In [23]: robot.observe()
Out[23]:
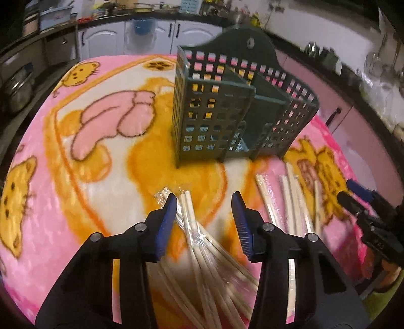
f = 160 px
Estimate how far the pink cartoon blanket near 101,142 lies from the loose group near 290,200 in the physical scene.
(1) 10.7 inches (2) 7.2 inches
1
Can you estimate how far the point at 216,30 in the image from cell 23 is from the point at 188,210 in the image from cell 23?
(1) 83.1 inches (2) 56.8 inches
2
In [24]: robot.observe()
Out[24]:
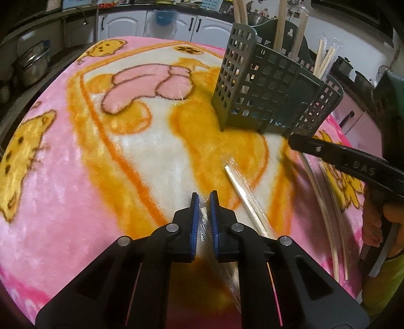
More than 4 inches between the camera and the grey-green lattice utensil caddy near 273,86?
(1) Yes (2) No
1
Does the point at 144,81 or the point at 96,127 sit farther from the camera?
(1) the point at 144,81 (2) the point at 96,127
1
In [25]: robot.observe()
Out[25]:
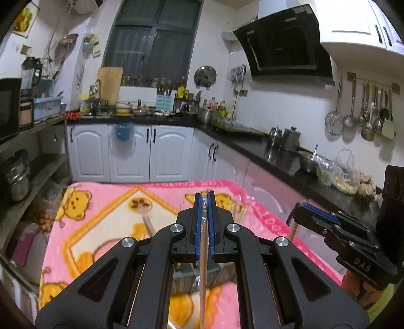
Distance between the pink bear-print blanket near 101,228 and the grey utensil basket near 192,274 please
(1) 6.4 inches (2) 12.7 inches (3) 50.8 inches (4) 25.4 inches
2
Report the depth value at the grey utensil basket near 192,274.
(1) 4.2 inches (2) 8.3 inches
2
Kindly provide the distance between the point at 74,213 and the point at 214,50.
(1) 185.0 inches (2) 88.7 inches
2
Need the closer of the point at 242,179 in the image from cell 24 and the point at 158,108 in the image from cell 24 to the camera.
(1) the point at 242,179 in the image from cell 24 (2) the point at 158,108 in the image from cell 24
1
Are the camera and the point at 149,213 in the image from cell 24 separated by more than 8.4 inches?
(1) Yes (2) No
2
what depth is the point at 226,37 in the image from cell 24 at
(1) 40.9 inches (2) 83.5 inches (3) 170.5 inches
1
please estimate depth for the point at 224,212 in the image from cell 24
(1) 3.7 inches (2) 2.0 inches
1
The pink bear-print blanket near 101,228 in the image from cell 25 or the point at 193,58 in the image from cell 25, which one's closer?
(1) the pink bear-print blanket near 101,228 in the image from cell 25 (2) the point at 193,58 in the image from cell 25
1
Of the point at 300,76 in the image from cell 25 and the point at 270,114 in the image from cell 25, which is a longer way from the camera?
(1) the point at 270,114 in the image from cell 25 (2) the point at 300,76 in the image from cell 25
1
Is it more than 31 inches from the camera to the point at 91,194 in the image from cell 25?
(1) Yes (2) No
2
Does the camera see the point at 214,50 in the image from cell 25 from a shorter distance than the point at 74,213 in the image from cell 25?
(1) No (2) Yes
1
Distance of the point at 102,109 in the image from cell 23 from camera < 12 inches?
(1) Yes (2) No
1
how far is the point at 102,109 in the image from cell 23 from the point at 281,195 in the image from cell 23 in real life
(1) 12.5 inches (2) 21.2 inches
1
